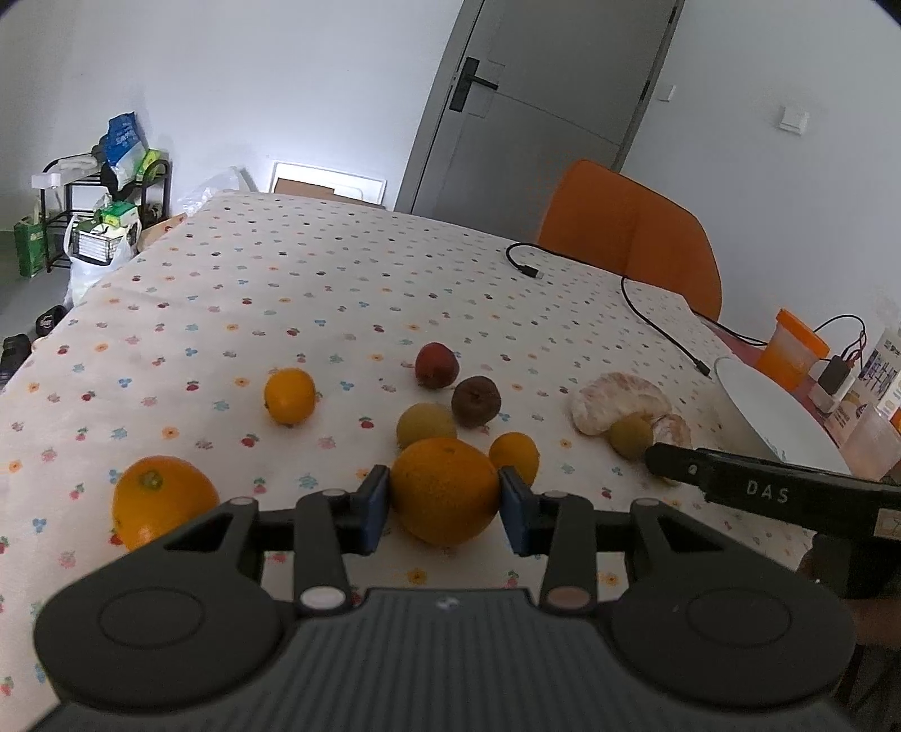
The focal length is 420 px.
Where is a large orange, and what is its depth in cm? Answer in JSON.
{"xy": [445, 490], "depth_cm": 13.1}
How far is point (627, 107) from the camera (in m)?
1.411
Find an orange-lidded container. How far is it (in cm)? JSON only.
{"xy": [794, 349], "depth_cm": 43.8}
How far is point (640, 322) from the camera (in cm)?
44.8
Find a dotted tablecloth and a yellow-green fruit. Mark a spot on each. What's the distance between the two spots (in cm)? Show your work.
Dotted tablecloth: at (338, 293), depth: about 28.8 cm
Yellow-green fruit: at (422, 422), depth: about 18.1 cm
Gap across the image: about 10.4 cm
Depth gap = 28.8 - 18.1 = 10.7 cm
Straight-line distance = sqrt(gap across the image^2 + depth gap^2) = sqrt(10.4^2 + 10.7^2) = 14.9 cm
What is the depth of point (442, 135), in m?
1.437
